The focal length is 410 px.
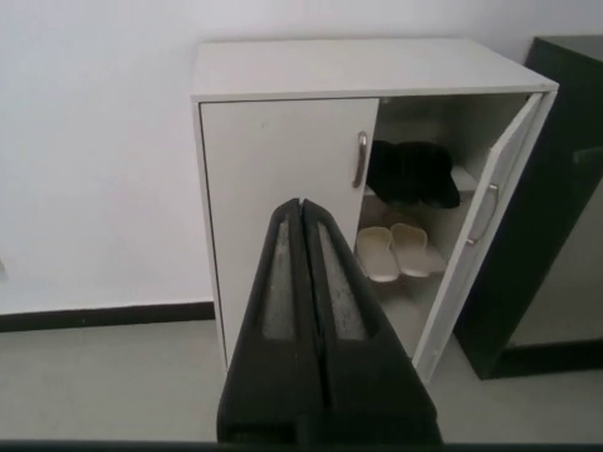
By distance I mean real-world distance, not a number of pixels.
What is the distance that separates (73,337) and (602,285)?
1.347 meters

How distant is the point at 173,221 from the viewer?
3.282ft

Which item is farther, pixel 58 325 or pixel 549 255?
pixel 58 325

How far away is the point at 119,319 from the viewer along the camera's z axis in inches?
45.78

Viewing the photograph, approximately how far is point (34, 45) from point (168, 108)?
0.258m

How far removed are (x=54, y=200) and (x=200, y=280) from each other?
42.3 centimetres

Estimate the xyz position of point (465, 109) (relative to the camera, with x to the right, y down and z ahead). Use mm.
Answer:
(326, -233, 857)

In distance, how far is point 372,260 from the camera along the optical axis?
93.5 cm

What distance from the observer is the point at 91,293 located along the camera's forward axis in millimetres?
1096

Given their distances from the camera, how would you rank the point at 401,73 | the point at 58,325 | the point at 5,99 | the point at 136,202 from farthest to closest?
the point at 58,325
the point at 136,202
the point at 5,99
the point at 401,73

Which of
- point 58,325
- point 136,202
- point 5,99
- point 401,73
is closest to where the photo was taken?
point 401,73

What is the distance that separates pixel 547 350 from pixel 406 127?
2.313ft

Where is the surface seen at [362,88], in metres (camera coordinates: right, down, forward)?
(0.081, -0.187, 0.572)

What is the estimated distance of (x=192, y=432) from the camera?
3.217 feet

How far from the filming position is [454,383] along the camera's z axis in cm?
114.8

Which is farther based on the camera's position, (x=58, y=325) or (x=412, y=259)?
(x=58, y=325)

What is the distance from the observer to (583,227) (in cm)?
81.4

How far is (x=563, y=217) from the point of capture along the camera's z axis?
32.22 inches

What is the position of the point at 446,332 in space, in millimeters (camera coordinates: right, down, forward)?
(328, 242, 965)

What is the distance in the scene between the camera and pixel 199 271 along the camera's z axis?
3.670 feet

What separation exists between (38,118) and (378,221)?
0.790 meters

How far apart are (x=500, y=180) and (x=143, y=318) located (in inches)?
38.60
